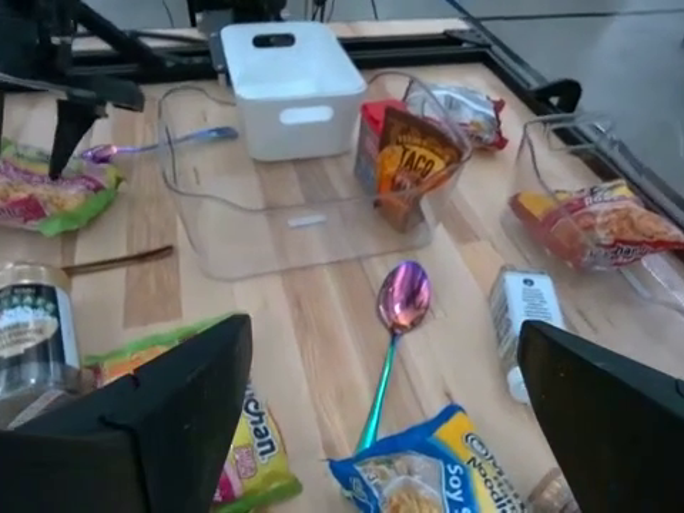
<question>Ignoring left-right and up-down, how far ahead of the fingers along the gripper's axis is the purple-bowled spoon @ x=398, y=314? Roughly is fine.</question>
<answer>About 25 cm.</answer>
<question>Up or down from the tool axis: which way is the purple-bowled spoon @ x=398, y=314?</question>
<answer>Down.</answer>
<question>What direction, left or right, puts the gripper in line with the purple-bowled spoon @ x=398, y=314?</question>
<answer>Right.</answer>
